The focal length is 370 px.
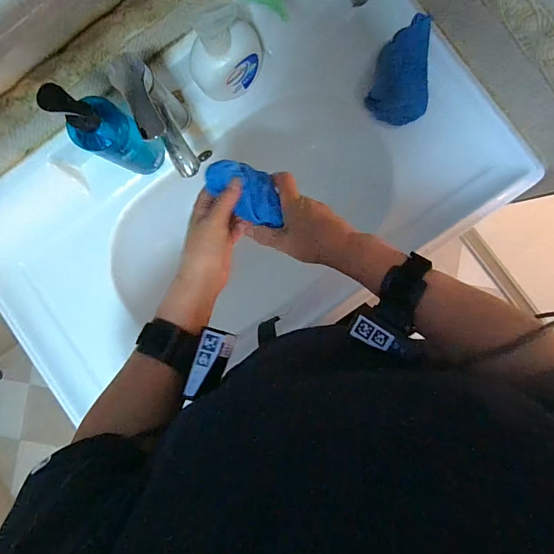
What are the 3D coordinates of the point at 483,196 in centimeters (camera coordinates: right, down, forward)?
(30.3, -11.9, 53.4)

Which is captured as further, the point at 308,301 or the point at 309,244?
the point at 308,301

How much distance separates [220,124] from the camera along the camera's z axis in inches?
22.86

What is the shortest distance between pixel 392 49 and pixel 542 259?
135.4cm

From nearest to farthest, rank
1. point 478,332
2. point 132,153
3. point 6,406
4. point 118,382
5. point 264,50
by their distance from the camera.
point 478,332 < point 118,382 < point 132,153 < point 264,50 < point 6,406

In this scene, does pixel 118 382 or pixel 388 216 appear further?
pixel 388 216

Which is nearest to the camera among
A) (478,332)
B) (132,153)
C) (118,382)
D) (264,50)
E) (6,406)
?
(478,332)

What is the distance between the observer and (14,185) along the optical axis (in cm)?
55.7

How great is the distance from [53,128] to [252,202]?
33.3cm

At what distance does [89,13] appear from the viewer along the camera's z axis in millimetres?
398

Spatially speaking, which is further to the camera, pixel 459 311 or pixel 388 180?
pixel 388 180

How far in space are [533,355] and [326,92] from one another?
471 mm

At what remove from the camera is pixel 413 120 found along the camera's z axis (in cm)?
55.1

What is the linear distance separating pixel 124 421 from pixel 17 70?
399mm

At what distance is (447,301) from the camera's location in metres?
0.342

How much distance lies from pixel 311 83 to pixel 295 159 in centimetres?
12.2

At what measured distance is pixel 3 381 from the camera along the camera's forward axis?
1.528 metres

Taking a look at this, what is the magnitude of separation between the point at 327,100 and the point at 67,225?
47.2 cm

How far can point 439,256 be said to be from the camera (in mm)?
1332

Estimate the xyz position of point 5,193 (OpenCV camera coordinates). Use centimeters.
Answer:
(-41.0, -12.8, 55.9)

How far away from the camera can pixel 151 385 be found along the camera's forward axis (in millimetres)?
368

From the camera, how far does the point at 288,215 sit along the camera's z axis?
1.341 ft

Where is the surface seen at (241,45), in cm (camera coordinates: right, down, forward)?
(-4.7, -31.1, 47.6)
